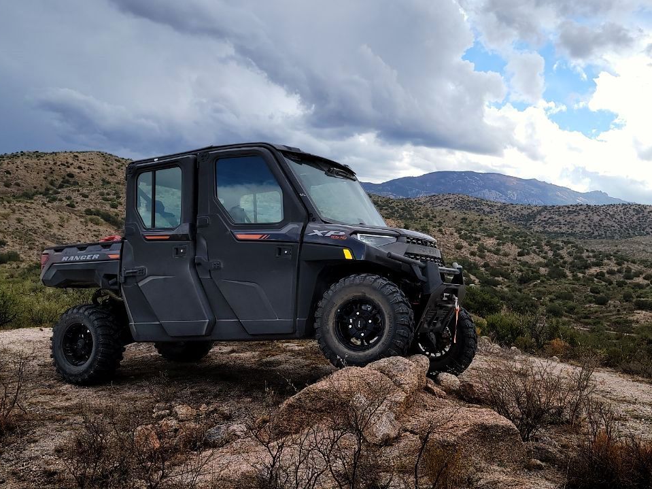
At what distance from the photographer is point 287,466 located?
3.10 metres

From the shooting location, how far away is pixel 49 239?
41.9m

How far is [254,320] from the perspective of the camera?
5.51 m

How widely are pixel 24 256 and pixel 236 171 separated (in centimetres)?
3637

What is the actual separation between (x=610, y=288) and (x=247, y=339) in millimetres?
40259

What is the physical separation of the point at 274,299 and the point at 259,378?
74.3 inches

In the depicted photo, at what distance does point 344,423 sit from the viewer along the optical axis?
3.75m

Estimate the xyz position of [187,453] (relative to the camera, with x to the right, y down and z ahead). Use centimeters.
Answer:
(-99, 151, 387)

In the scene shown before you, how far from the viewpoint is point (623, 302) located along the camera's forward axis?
33.5 m

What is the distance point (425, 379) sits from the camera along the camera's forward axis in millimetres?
4885

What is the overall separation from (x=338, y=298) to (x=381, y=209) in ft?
193

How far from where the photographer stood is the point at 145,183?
6.37 meters

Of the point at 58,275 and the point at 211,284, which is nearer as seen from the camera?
the point at 211,284

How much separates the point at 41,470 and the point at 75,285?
3.93 m

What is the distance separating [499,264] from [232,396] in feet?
146

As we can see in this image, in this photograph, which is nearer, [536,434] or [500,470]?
[500,470]

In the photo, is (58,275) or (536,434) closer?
(536,434)

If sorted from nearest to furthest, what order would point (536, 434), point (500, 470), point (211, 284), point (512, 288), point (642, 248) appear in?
1. point (500, 470)
2. point (536, 434)
3. point (211, 284)
4. point (512, 288)
5. point (642, 248)

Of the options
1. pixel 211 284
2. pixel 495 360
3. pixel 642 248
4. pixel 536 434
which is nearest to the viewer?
pixel 536 434

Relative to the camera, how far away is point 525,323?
46.1 ft

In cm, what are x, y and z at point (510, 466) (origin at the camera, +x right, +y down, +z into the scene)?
(121, 146, 359)

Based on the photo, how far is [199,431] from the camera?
437cm

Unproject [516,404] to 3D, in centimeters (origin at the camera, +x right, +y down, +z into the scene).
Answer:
(175, 147, 503)
